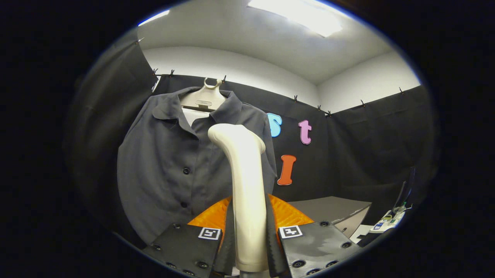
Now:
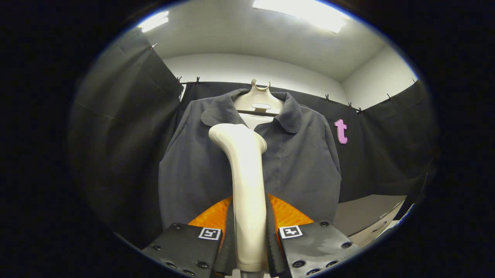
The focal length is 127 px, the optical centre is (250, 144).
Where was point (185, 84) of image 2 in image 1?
[159, 76]
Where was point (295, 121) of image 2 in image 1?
[231, 118]
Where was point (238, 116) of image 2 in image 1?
[180, 111]
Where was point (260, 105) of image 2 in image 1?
[202, 102]
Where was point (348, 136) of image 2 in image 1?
[312, 137]
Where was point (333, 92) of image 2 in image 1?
[306, 94]
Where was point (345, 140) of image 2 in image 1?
[308, 141]
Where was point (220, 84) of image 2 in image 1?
[192, 78]
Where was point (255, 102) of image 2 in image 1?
[200, 99]
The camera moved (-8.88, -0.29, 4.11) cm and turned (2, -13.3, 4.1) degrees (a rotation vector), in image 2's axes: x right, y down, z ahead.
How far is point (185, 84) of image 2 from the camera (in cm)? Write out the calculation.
In image 1: (159, 76)
Lens distortion: too large to triangulate
Estimated depth ≈ 108.1 cm
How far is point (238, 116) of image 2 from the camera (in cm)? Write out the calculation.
In image 1: (180, 111)
Lens distortion: too large to triangulate
Estimated depth ≈ 27.5 cm
